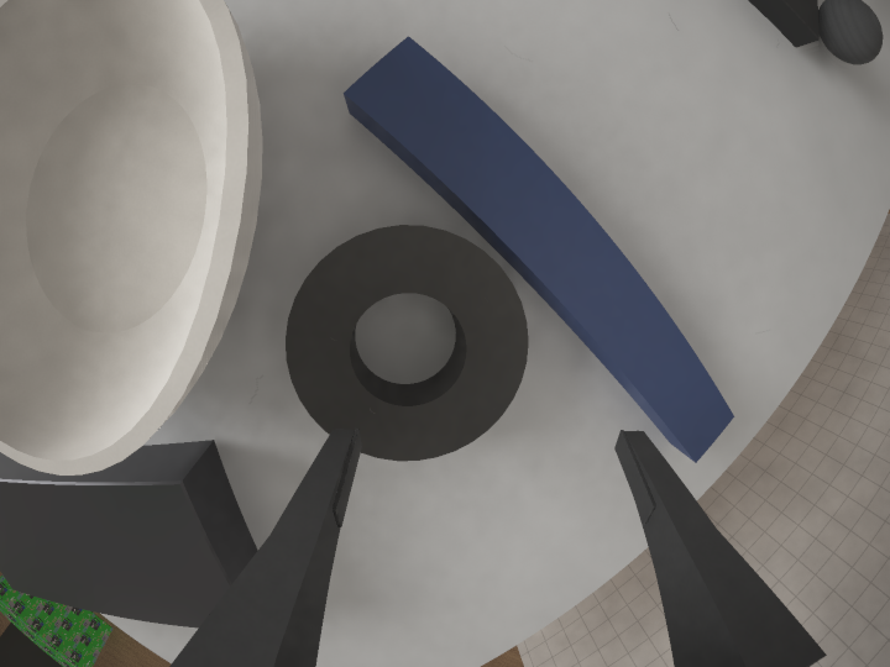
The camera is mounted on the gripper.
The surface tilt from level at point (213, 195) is 39°.
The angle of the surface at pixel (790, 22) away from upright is 0°.
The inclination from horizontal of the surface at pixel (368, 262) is 0°.
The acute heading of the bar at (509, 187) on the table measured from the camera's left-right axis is 44°.
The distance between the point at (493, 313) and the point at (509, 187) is 35 millimeters.
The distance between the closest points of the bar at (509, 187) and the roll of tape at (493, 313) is 5 millimeters.
